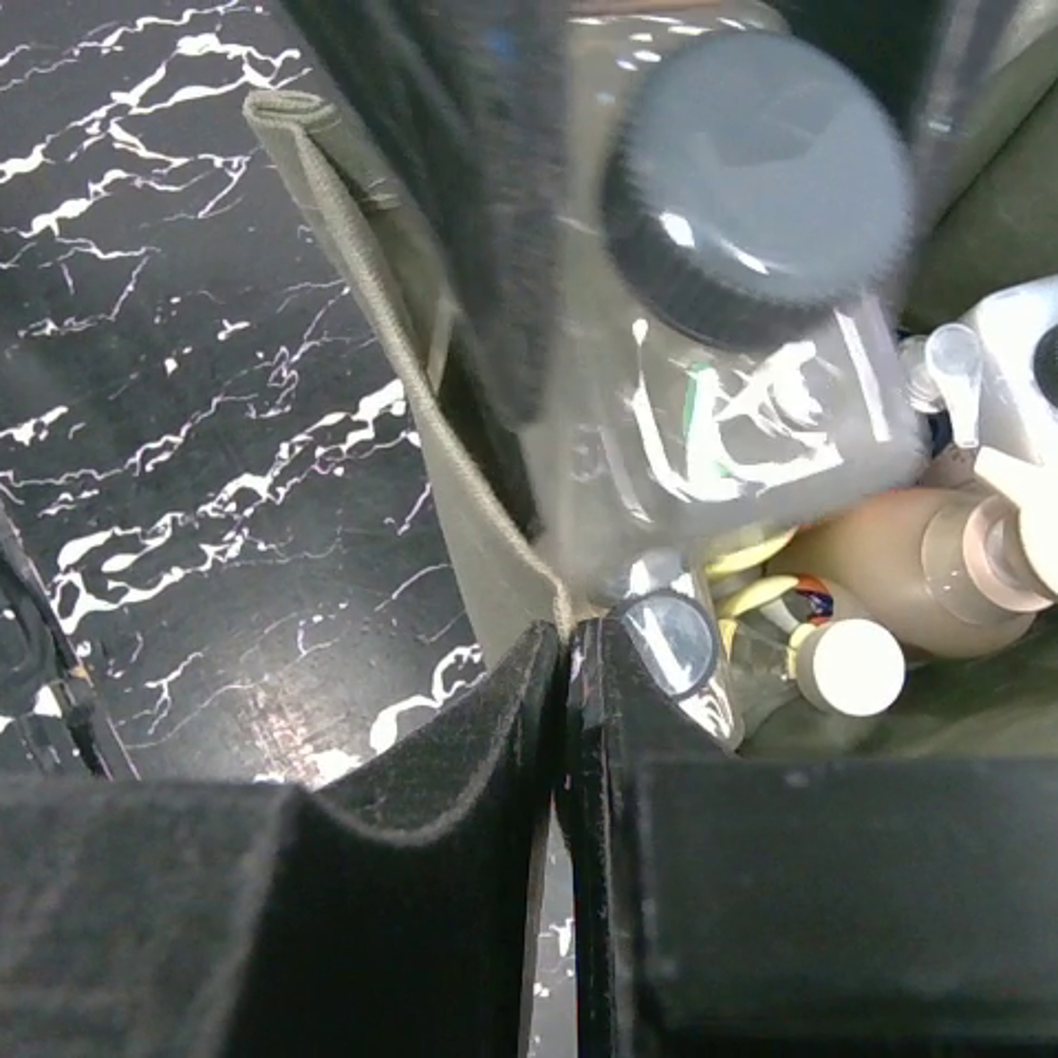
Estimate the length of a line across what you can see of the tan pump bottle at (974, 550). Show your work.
Real size ≈ 6.0 cm
Endpoints: (956, 492), (1005, 647)
Apparent size = √((1005 − 956)² + (647 − 492)²) = 163 px
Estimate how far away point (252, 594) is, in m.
0.414
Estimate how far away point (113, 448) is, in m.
0.417
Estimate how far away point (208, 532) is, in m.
0.416
